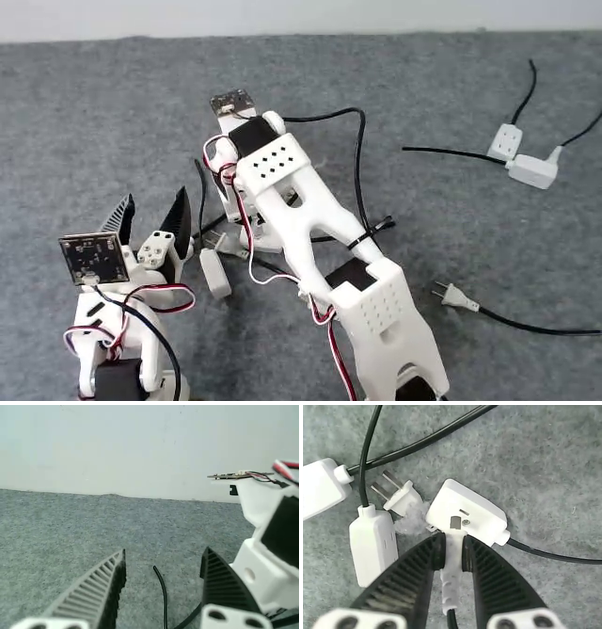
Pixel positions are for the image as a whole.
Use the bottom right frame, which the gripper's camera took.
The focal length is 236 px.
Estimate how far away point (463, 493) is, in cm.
15.0
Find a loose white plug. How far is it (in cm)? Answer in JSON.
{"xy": [403, 496], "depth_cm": 15.7}
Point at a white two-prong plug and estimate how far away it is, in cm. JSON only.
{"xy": [449, 577], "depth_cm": 13.2}
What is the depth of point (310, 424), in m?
0.151
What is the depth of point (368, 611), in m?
0.076
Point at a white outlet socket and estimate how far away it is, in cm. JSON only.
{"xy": [466, 517], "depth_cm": 15.1}
